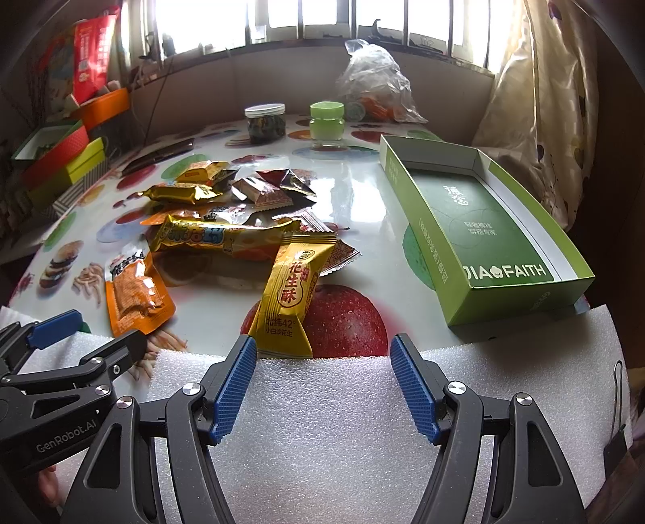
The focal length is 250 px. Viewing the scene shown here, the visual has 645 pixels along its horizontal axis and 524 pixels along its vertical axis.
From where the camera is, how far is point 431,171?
272 millimetres

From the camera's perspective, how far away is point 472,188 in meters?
0.25

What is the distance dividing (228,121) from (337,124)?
1.258ft

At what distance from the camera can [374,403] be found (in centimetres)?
10.1

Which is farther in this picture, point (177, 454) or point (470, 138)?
point (470, 138)

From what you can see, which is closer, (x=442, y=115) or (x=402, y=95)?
(x=402, y=95)

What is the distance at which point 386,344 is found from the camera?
12.8 centimetres

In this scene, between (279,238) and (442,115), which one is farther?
(442,115)

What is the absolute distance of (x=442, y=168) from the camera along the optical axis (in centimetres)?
27.9

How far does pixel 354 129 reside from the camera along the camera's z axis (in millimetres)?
414

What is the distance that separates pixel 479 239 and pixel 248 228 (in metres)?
0.19

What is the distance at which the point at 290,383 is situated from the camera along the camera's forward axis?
110 millimetres

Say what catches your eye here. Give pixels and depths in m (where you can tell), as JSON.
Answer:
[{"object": "dark-filled jar", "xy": [265, 123], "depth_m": 0.349}, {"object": "yellow peanut candy packet", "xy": [288, 298], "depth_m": 0.126}, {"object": "green-lidded jar", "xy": [327, 123], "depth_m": 0.320}, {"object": "long gold bar packet", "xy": [221, 238], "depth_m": 0.161}, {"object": "clear plastic bag", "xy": [375, 84]}, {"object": "open green box", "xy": [483, 229], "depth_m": 0.193}]

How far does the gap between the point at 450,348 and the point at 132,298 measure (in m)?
0.21

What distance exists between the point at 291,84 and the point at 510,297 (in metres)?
0.66

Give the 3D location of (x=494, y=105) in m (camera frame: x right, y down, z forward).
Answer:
(0.494, -0.486, 0.454)

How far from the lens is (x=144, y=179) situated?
30.5 centimetres

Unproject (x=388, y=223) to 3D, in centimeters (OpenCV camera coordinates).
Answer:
(5.6, -4.3, 20.1)
